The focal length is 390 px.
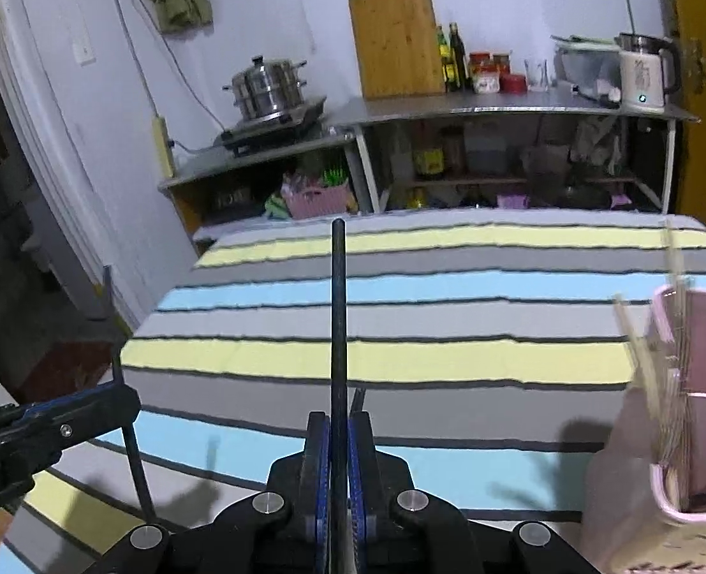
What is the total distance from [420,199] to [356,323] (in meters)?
1.285

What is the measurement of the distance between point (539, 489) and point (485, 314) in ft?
0.573

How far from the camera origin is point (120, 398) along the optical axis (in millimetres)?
143

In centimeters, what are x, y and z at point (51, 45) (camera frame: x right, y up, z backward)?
(-91.7, 80.1, -77.9)

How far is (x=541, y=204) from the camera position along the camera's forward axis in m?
1.196

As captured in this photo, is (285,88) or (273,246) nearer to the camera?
(273,246)

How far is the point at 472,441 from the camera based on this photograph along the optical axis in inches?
9.79

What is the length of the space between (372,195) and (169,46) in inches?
42.98

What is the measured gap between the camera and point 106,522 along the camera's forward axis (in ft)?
0.782

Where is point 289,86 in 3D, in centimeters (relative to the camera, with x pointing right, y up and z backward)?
(-21.0, 70.7, -123.7)

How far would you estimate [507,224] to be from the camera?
475 mm

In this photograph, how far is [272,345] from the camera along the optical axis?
38.2 centimetres

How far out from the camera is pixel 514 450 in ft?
0.768

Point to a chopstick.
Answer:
(338, 312)

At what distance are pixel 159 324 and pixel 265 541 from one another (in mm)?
460

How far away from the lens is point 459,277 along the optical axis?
40.3 cm

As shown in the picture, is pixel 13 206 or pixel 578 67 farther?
pixel 13 206

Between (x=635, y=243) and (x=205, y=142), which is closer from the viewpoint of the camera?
(x=635, y=243)
